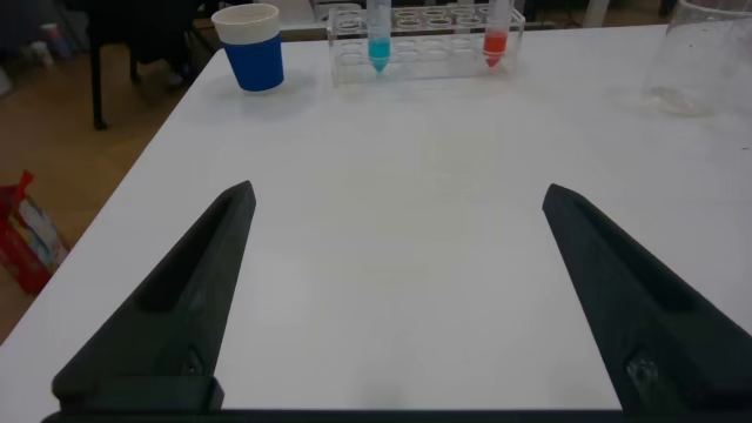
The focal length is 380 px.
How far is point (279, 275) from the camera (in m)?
0.276
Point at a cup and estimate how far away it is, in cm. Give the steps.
Position in the image: (247, 54)
Edge pixels: (226, 50), (279, 46)
Span in the image = sqrt((279 - 226)^2 + (50 - 46)^2) = 53 px
True span ≈ 6.2 cm
Distance = focal length * true span / span in the image = 380 * 6.2 / 53 = 44.5 cm
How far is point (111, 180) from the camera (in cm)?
157.0
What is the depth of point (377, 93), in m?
0.473
